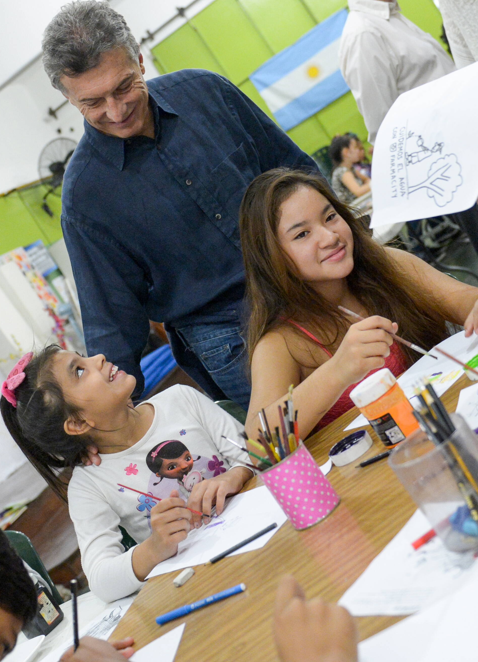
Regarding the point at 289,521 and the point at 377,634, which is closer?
the point at 377,634

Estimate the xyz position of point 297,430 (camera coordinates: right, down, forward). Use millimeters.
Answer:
(89, 151, 950)

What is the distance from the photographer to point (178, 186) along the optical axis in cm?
181

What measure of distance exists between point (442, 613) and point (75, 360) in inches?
48.9

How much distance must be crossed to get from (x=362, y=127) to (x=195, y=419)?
5.77 metres

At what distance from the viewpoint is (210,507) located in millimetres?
1198

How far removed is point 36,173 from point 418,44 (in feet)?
15.3

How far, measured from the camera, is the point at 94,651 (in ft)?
2.54

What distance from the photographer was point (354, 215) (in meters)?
1.69

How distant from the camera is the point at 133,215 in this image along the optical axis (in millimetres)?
1779

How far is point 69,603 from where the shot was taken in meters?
1.82

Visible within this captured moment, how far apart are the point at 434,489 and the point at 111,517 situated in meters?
1.07

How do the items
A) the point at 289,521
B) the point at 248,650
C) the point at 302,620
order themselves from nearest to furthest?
the point at 302,620 < the point at 248,650 < the point at 289,521

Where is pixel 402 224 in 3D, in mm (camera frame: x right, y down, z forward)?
(957, -624, 3668)

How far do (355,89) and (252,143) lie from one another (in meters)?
0.71

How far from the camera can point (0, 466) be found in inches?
183

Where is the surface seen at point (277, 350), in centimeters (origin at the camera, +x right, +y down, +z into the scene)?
(9, 5, 148)

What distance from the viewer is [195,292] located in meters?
1.81

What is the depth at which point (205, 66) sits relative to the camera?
6601 millimetres

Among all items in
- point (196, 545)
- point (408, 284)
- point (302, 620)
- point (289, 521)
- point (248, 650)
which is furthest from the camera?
point (408, 284)

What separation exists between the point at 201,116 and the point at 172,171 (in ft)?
0.70

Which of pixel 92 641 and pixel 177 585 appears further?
pixel 177 585

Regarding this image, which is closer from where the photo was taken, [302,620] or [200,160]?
[302,620]
